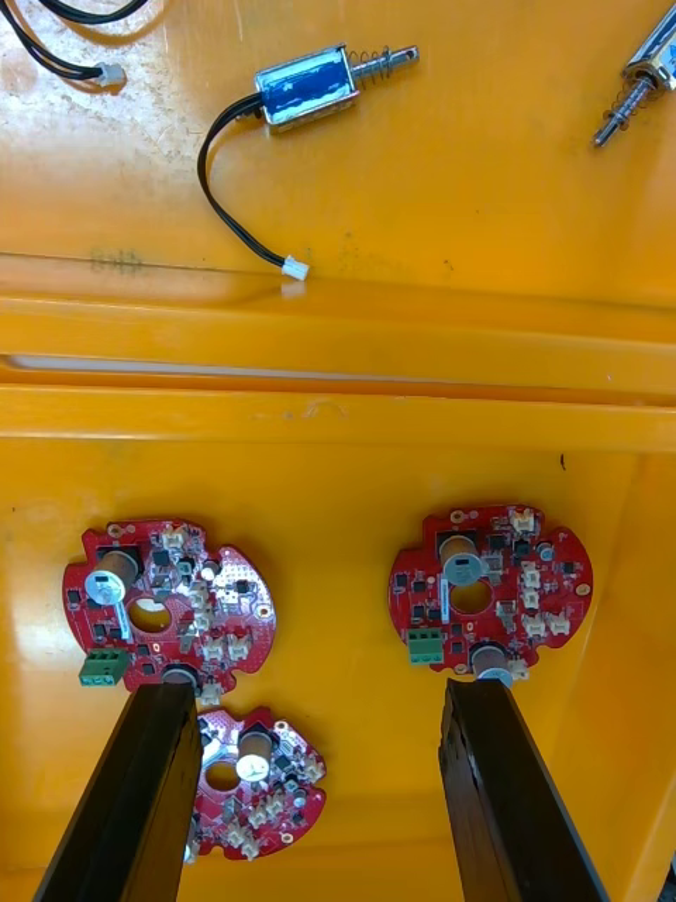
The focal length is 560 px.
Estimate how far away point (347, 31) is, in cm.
17.6
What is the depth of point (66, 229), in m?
0.19
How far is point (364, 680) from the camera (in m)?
0.27
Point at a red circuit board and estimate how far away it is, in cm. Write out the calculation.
Position in the image: (534, 587)
Edges: (390, 582), (590, 596)
Size in pixels = √((590 − 390)² + (596 − 582)²) = 200 px
True size ≈ 9.1 cm
Distance = focal length × true size / size in pixels = 560 × 9.1 / 200 = 25.5 cm
